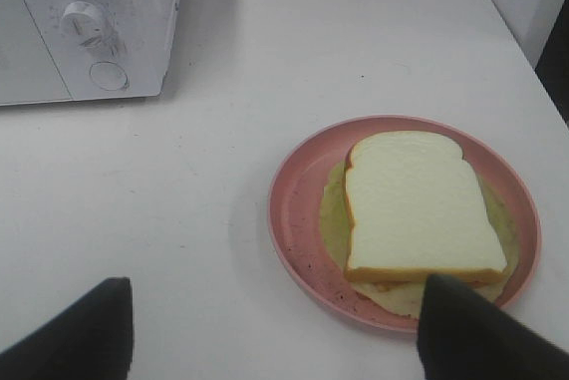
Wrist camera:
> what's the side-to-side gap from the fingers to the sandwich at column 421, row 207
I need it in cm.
The left/right displacement of the sandwich at column 421, row 207 relative to the tool tip is 11 centimetres right.
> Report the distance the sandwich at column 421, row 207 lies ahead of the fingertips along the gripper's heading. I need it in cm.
Along the gripper's pointing direction, the sandwich at column 421, row 207 lies ahead of the fingertips by 24 centimetres.
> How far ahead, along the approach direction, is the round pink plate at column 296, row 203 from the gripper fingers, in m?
Measured along the approach axis, the fingertips are short of the round pink plate at column 296, row 203 by 0.29 metres.
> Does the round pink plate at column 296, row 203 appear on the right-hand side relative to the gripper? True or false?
true
